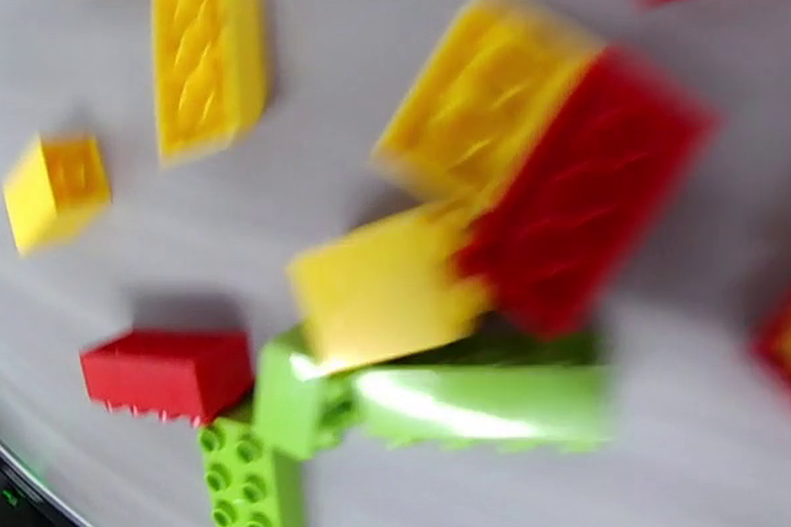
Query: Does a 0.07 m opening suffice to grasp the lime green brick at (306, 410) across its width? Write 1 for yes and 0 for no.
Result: 1
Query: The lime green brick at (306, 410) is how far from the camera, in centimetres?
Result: Somewhere near 14.6 cm.
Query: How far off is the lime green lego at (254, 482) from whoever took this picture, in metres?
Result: About 0.171 m from the camera.
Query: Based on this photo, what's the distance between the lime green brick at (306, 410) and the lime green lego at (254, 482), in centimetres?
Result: The distance is about 4.7 cm.
